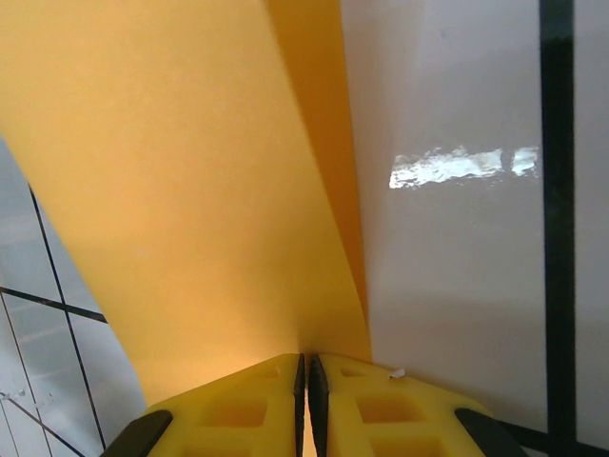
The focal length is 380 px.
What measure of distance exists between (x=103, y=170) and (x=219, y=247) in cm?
4.1

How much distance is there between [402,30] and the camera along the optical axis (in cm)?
6.2

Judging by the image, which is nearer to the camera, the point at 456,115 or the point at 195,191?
the point at 456,115

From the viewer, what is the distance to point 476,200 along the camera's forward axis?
0.06 meters

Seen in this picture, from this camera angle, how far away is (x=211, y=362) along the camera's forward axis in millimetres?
110

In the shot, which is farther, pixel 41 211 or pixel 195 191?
pixel 41 211

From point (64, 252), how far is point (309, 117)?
14.8cm

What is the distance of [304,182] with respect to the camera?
73 mm

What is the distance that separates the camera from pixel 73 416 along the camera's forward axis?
0.706 feet

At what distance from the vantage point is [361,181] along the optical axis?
0.07 metres

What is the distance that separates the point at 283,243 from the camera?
8.1 centimetres

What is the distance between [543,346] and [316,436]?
0.160ft

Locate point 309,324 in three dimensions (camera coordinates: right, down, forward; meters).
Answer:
(0.001, 0.021, 0.085)

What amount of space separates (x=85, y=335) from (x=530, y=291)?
0.18m

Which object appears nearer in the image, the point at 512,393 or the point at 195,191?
the point at 512,393

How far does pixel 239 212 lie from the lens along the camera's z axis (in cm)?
8.3

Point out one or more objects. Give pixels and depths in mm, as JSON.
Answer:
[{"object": "paper", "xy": [191, 190], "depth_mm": 88}]

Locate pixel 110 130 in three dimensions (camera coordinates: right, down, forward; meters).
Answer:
(-0.049, -0.026, 0.094)
